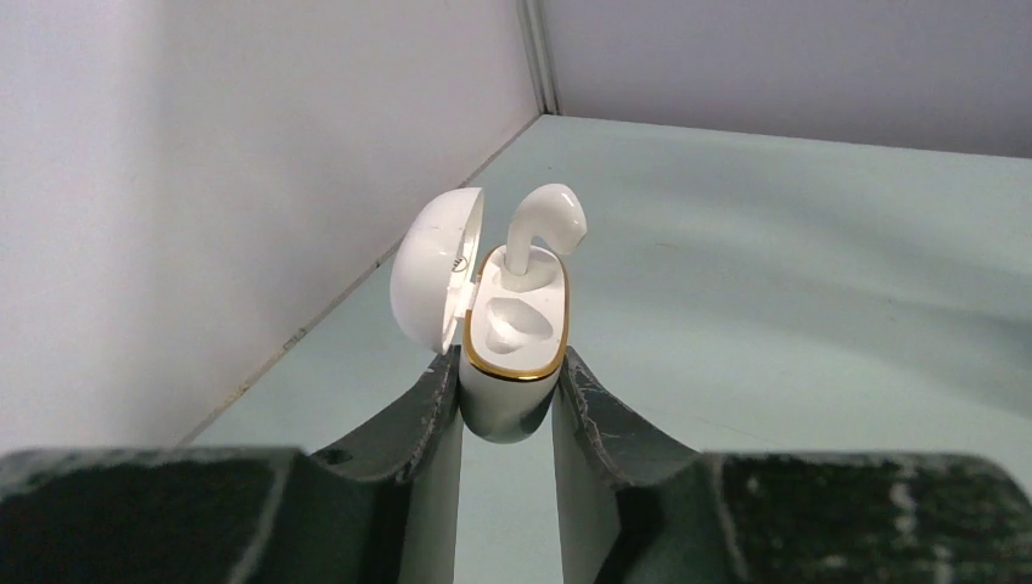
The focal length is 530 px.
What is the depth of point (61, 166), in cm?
40.9
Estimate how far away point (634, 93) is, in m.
0.803
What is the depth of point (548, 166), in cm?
74.3
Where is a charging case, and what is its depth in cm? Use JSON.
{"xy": [514, 321], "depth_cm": 11.8}
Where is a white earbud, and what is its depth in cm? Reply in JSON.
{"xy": [549, 219], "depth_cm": 12.9}
